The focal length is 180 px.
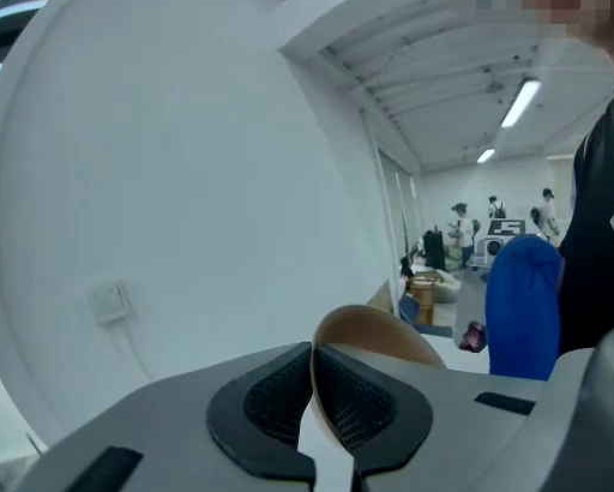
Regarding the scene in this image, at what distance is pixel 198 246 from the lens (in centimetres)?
45.3

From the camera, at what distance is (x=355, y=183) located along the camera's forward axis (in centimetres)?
122.8

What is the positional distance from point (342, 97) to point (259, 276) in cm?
162.7

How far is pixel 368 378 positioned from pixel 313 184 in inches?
34.29

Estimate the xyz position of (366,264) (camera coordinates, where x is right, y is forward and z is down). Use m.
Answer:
(0.414, 1.220, 0.128)

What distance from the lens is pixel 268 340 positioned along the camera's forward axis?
1.878ft

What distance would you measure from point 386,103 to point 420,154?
230.4 centimetres

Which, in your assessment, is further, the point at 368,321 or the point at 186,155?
the point at 186,155

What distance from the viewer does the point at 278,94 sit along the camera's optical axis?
2.425 feet

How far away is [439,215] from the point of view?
3.983m

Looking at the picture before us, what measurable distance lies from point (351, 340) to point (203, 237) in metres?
0.475

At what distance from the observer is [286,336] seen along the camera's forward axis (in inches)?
24.97

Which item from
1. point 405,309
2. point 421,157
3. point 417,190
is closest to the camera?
point 405,309

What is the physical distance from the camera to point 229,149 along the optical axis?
54.3cm

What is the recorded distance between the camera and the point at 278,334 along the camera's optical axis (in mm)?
611

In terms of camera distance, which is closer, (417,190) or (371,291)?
(371,291)

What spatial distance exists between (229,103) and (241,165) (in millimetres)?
255

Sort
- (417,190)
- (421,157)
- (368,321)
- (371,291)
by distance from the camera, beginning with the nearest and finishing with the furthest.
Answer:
1. (368,321)
2. (371,291)
3. (421,157)
4. (417,190)

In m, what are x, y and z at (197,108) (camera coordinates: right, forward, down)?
(-0.350, 0.456, -0.445)

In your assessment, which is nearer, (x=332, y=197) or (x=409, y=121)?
(x=332, y=197)

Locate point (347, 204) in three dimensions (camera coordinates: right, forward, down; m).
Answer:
(0.247, 1.091, -0.257)

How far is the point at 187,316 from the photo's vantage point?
1.330 ft

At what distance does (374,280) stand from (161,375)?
1330mm
